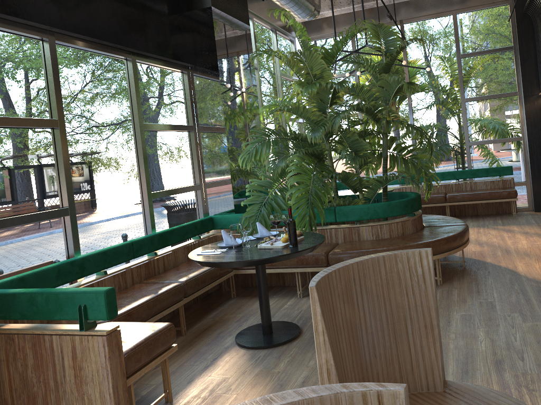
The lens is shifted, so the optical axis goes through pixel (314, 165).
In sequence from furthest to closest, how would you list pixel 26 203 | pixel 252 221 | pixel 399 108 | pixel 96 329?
1. pixel 399 108
2. pixel 252 221
3. pixel 26 203
4. pixel 96 329

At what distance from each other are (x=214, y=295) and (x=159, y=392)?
2126 millimetres

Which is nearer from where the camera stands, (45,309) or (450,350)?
(45,309)

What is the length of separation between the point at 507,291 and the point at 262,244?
229 centimetres

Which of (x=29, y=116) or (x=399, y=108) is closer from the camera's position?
(x=29, y=116)

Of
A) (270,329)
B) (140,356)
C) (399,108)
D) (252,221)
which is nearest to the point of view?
(140,356)

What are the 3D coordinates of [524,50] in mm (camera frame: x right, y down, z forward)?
(3631, -1992, 8131)

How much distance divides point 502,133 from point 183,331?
670 cm

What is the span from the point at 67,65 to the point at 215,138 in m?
1.92

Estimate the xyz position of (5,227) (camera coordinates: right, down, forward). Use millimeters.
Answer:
(-2106, 422, 3190)

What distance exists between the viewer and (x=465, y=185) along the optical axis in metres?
8.60

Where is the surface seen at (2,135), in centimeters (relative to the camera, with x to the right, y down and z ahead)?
(-220, -21, 330)

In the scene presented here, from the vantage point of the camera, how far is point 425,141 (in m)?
8.95

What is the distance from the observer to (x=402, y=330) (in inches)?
53.8

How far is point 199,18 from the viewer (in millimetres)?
5505

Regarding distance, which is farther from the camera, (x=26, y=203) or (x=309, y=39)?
(x=309, y=39)

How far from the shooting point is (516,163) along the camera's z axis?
8.48 m

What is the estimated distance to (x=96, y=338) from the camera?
2.44m

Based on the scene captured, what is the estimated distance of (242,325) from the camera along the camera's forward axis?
4124 millimetres

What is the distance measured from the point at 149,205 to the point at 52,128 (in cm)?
125

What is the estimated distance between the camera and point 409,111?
8953 mm

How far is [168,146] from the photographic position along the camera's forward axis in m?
5.13

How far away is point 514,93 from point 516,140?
84cm
